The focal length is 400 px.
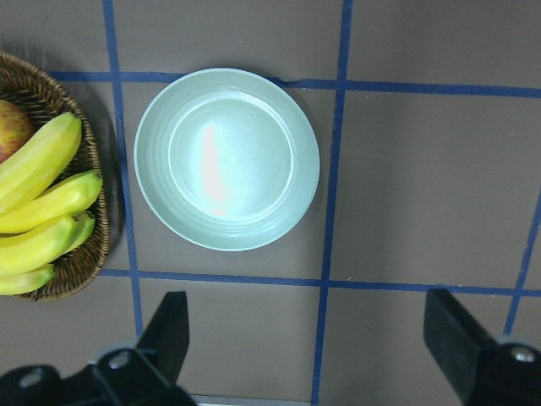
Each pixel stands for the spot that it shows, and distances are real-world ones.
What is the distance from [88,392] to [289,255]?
1.283 ft

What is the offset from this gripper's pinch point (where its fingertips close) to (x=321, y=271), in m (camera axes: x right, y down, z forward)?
(0.043, 0.046, 0.326)

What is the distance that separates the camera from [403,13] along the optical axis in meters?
0.390

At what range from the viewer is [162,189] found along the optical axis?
440 mm

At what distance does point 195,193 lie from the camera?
448 millimetres

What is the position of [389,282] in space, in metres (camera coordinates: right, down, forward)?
(0.138, 0.100, 0.488)

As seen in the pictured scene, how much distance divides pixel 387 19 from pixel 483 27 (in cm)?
9.6

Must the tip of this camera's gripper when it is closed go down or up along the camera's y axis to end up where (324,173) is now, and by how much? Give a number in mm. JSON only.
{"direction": "up", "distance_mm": 70}

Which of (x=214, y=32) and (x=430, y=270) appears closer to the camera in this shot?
(x=214, y=32)

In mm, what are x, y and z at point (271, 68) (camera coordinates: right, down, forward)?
(-6, -139, 410)

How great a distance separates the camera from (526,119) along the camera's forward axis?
41.9cm

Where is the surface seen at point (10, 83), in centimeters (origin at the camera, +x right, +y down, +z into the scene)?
(-27.7, -12.3, 40.9)

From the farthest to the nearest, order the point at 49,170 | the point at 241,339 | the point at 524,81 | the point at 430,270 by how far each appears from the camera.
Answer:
the point at 241,339 > the point at 430,270 > the point at 524,81 > the point at 49,170

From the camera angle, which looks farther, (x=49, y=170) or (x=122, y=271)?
(x=122, y=271)

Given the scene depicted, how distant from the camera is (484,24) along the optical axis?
391mm

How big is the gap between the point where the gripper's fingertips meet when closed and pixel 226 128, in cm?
29.7

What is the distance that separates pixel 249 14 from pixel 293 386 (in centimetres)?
47.0

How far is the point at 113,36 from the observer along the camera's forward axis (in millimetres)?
405

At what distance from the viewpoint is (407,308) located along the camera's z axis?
49.9 cm

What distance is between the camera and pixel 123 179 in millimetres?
454

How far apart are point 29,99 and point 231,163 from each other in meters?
0.226

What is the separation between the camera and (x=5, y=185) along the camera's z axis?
370mm

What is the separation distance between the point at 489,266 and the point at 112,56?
49.0 centimetres

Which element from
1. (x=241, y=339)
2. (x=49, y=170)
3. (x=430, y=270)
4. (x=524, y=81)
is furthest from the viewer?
(x=241, y=339)

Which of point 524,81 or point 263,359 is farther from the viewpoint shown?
point 263,359

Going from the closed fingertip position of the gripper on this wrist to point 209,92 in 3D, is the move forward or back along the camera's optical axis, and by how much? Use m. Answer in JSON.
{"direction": "forward", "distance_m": 0.248}
